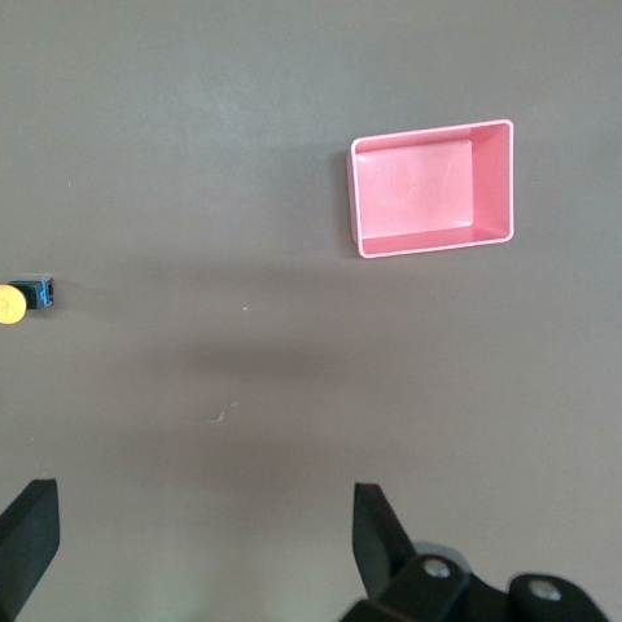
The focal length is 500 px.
In which lateral direction, left or right, does the yellow cap near 5,305 sit relative to the gripper? Use a full sentence.
In this image, the yellow cap near 5,305 sits on the gripper's left.

In the gripper's frame of reference, is the yellow cap near 5,305 up or down from the jaws' axis, and how much (m)? Use a full sentence.
To bring the jaws onto the yellow cap near 5,305 vertically in the wrist view, the gripper should travel 0.03 meters up.

